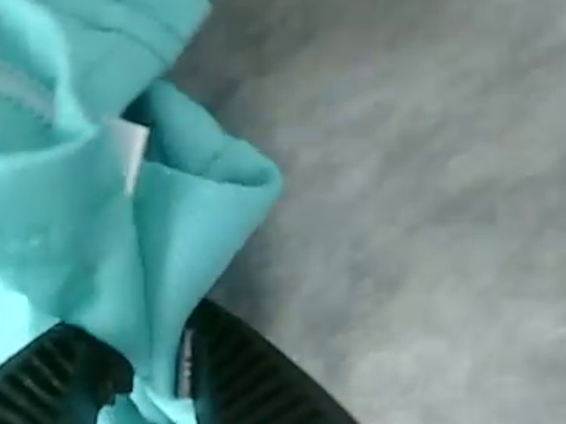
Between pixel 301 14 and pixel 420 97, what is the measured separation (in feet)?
0.10

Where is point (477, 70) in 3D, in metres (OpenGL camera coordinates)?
(0.040, 0.030, -0.154)

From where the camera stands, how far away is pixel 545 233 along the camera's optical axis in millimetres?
163

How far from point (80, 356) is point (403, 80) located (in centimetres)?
9.0

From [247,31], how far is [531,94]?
0.201 ft

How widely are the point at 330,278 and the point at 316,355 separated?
22 mm

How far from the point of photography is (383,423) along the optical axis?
18.5 centimetres

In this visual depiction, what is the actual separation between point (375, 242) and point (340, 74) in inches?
1.59

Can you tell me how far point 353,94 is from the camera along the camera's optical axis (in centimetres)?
15.9

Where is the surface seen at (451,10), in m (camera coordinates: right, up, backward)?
(0.034, 0.042, -0.151)

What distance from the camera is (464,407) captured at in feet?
0.59

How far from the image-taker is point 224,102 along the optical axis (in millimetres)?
165

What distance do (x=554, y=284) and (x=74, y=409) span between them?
112 millimetres

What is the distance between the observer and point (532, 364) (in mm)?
173

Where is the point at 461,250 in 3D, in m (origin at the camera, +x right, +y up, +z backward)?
(0.040, -0.009, -0.167)

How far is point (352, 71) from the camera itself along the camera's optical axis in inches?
6.21

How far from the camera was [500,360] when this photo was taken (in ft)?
0.57

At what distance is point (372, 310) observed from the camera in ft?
0.58
